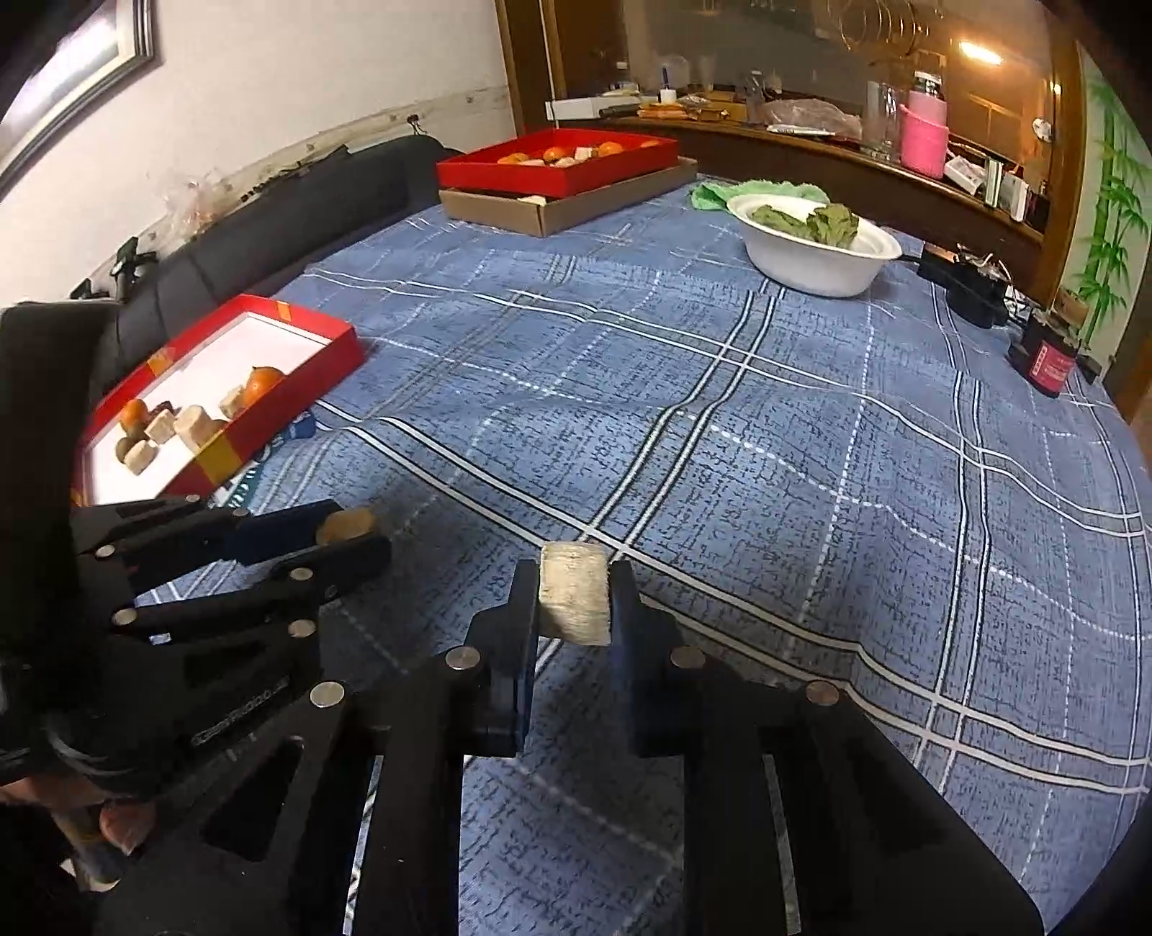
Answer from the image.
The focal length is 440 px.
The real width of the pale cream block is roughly 0.7 in.
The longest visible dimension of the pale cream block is 1.0 in.
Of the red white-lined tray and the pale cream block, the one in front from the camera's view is the pale cream block.
